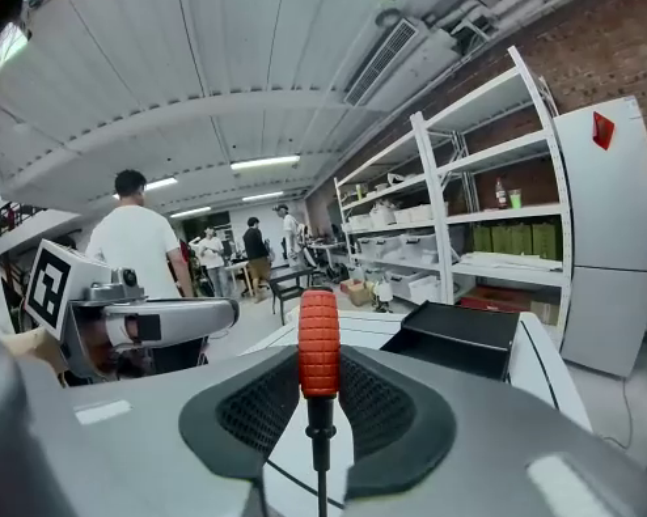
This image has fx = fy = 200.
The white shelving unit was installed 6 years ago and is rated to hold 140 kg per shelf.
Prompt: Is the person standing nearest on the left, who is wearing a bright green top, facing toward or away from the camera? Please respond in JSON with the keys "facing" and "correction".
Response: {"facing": "away", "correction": "The person's top is white, not bright green."}

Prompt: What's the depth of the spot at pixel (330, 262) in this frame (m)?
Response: around 4.57 m

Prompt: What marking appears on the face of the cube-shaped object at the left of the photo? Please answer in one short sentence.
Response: It bears a blocky, black-and-white square marker pattern.

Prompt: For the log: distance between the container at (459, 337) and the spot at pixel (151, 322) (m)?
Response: around 0.49 m

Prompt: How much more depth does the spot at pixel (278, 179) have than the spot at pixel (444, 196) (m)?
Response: around 3.13 m

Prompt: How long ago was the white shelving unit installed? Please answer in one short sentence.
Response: The white shelving unit was installed 6 years ago.

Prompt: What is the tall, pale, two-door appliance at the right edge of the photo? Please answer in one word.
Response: Refrigerator

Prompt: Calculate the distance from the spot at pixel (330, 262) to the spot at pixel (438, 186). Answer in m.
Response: around 3.24 m

